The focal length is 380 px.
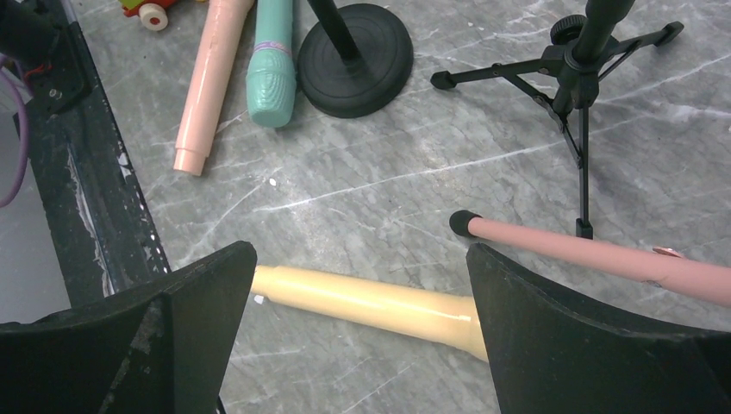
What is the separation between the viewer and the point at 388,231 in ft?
1.022

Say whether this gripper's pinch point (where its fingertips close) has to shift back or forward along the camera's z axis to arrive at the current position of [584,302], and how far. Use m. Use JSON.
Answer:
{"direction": "back", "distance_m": 0.062}

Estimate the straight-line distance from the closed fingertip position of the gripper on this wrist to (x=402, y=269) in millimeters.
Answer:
159

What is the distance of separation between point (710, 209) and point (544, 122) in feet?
0.407

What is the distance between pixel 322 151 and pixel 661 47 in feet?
0.923

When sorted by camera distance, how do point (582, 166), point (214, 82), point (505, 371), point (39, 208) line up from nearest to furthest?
1. point (505, 371)
2. point (582, 166)
3. point (214, 82)
4. point (39, 208)

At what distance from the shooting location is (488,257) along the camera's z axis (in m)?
0.126

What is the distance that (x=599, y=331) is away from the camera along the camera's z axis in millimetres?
64

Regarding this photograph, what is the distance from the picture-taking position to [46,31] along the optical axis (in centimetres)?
44.8

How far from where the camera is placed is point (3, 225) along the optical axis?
43.3 cm

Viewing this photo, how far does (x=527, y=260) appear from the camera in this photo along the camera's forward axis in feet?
0.914

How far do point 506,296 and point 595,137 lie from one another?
231mm

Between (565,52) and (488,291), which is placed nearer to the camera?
(488,291)

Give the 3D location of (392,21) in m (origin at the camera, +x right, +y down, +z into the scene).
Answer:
(0.018, -0.165, 0.335)

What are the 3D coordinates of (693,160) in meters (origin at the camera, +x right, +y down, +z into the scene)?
(0.227, -0.031, 0.261)

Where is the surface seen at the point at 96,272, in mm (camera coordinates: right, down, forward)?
(-286, 69, 383)

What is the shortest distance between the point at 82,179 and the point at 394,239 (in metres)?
0.365

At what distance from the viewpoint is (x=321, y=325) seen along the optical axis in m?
0.311

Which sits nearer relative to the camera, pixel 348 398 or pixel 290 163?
pixel 348 398

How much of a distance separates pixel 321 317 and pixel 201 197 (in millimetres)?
172

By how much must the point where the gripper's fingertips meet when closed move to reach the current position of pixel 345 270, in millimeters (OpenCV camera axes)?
(-17, 36, 166)

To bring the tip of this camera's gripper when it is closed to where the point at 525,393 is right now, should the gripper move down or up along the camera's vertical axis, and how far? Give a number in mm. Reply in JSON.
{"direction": "down", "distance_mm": 29}

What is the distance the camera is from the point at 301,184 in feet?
1.122

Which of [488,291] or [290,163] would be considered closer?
[488,291]

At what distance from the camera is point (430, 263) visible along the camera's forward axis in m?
0.297

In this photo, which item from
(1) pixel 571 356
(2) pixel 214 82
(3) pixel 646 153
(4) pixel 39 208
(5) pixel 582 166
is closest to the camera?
(1) pixel 571 356

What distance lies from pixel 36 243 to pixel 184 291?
45.6cm
